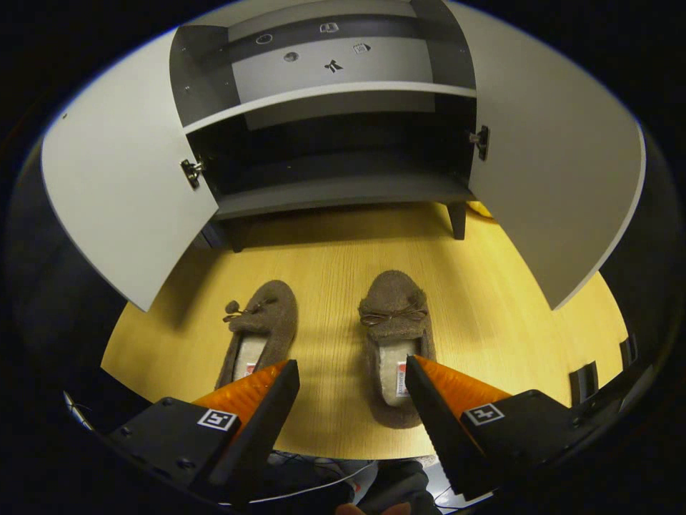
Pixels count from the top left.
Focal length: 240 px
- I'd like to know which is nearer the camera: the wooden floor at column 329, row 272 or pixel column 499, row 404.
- Pixel column 499, row 404
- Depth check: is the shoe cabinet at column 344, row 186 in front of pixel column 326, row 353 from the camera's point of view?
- Nope
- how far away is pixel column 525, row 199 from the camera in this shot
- 0.188 m
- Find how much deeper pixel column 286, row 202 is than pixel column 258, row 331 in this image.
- 0.095 m
